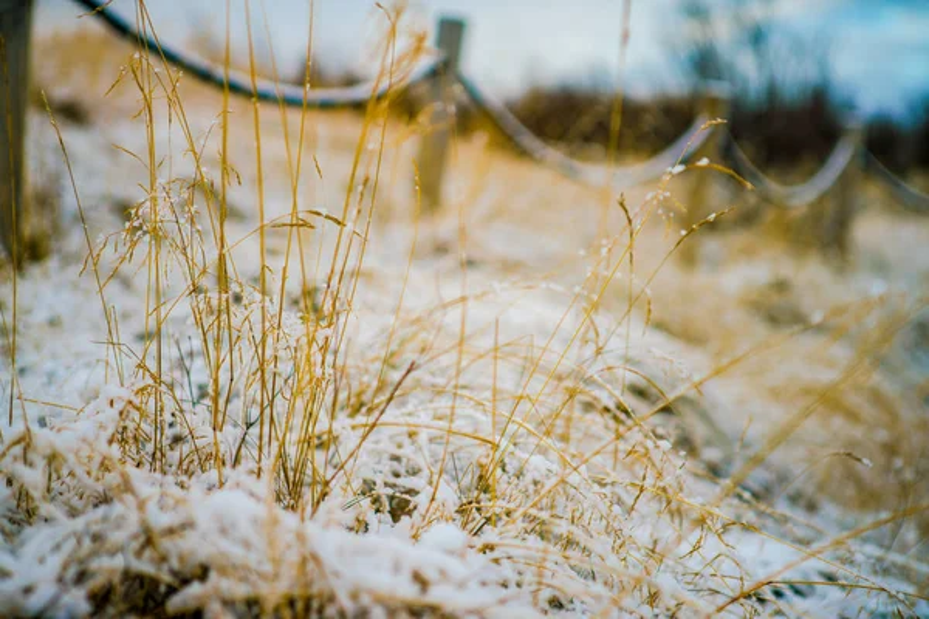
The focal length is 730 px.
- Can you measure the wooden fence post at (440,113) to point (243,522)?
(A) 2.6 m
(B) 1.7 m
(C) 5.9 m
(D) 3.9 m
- A
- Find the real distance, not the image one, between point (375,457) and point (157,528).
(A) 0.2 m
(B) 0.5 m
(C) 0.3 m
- B
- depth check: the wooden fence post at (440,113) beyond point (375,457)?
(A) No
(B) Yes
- B
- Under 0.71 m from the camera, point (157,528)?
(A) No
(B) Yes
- A
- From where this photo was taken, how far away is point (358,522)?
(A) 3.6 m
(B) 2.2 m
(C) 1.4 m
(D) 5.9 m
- C
